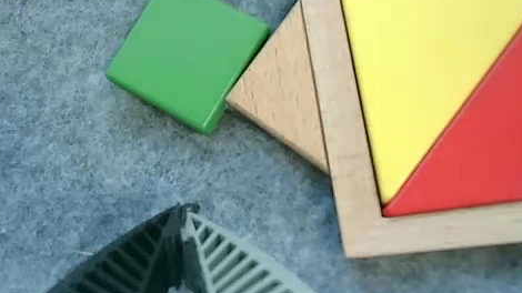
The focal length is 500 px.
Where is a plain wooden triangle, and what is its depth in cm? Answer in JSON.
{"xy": [283, 90], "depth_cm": 13.8}
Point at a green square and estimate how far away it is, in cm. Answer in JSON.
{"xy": [187, 54], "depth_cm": 14.5}
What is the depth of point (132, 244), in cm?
11.4
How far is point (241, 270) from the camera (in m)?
0.102
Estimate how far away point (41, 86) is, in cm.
16.8
